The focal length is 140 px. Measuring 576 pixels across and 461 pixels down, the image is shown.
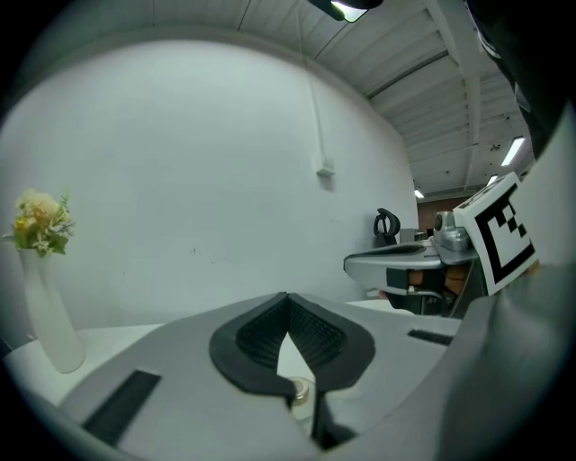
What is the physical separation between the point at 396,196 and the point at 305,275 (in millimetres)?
1232

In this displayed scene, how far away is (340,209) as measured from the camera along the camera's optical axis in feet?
2.158

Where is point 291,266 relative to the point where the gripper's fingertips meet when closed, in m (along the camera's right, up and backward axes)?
(0.002, -0.086, -0.395)

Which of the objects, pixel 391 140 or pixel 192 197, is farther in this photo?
pixel 391 140

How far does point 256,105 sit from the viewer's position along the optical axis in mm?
462

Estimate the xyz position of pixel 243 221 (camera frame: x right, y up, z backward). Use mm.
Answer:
(-146, 27, -427)

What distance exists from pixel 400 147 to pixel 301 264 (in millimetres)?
2367

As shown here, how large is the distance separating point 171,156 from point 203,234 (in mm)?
274

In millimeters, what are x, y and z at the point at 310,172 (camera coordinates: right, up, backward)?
(96, 259, -576)

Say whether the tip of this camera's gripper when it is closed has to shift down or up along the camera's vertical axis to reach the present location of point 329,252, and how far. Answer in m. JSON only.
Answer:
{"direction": "down", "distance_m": 0.049}

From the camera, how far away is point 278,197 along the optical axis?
493 millimetres

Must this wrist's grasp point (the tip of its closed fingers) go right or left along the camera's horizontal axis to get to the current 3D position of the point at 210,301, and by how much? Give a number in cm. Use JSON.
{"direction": "left", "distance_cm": 25.1}

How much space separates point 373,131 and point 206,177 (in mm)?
1521

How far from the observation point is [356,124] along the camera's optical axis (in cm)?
87.8

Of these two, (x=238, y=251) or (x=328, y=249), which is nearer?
(x=238, y=251)

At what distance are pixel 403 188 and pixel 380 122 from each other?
34.18 inches

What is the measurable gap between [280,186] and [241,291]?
1.296ft

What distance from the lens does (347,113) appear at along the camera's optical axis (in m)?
0.837

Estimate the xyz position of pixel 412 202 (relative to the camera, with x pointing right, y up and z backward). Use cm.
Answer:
(165.7, 37.7, -142.4)

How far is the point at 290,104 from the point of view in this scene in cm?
55.7

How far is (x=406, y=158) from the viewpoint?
1570 mm

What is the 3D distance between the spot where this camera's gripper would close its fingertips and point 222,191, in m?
0.399

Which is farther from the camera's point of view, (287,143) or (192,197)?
(287,143)

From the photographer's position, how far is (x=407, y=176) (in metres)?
1.431

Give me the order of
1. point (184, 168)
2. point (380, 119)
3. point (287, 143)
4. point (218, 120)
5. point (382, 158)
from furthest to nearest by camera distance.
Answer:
point (380, 119) > point (382, 158) > point (287, 143) > point (218, 120) > point (184, 168)

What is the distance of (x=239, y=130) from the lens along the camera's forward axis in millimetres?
426

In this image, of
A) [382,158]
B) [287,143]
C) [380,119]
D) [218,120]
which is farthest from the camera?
[380,119]
